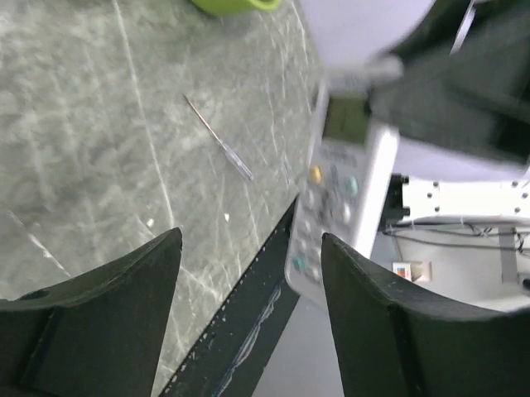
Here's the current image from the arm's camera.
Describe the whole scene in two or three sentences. A camera looks past two black gripper fingers at a grey marbled surface with a thin pen-like object lying on it and part of a green object at the top edge. A blurry white handheld device with a small screen and coloured buttons is in front of the surface's edge, next to a dark, out-of-focus shape. Beyond the edge are a pale wall with a purplish tint, a cable and a white outlet or switch.
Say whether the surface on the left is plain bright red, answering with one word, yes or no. No
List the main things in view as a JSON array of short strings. ["white handheld device with a small screen and buttons", "thin pen-like object", "green object at the top edge", "grey marbled surface", "black gripper fingers", "blurry dark shape at the upper right", "cable", "white wall outlet or switch"]
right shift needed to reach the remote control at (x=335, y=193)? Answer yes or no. Yes
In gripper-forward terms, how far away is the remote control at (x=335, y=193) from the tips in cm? 2.6 cm
